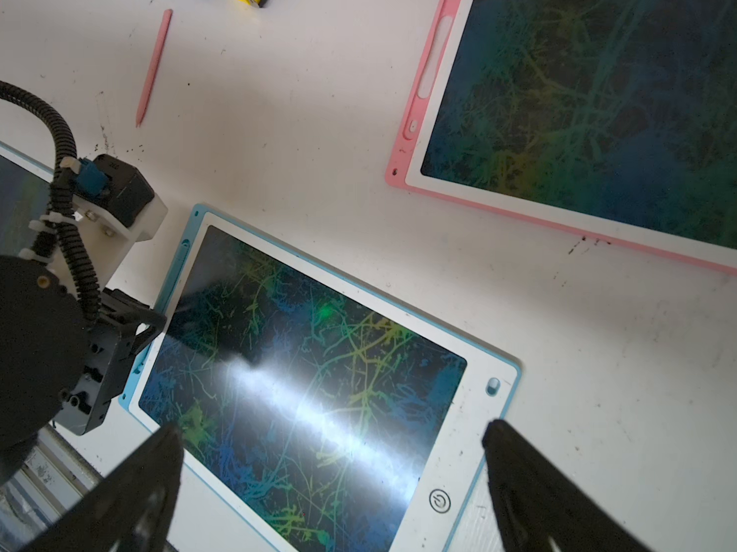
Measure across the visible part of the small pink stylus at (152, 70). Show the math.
Physical size ≈ 12.0 cm
Edges: (137, 126), (169, 9)
Size in the image = √((169 − 137)² + (126 − 9)²) = 121 px
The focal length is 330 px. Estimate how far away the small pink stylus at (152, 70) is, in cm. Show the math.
Distance from the camera = focal length × physical size / size in the image = 330 × 12.0 / 121 = 32.7 cm
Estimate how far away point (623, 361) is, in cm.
18.7
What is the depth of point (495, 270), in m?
0.215
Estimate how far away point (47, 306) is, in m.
0.147
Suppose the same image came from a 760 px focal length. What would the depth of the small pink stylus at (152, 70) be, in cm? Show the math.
Distance from the camera = focal length × physical size / size in the image = 760 × 12.0 / 121 = 75.4 cm
